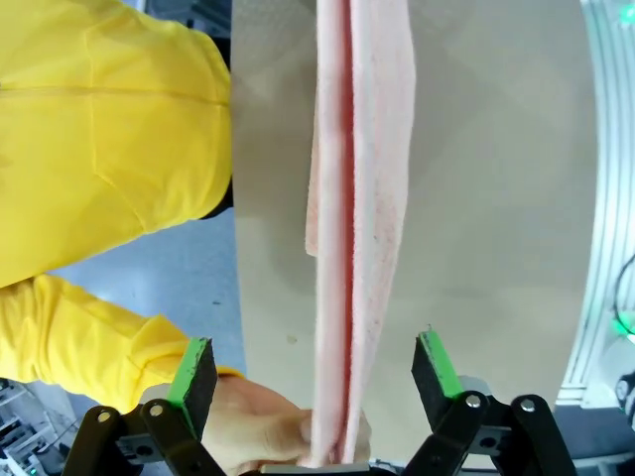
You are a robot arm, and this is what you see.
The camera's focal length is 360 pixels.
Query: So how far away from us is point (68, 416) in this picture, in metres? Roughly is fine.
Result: 2.72 metres
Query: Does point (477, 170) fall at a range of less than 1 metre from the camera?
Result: yes
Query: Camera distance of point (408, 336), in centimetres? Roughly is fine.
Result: 56 centimetres
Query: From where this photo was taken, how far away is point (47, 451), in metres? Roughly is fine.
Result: 2.33 metres
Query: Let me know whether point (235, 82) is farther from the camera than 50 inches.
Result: no
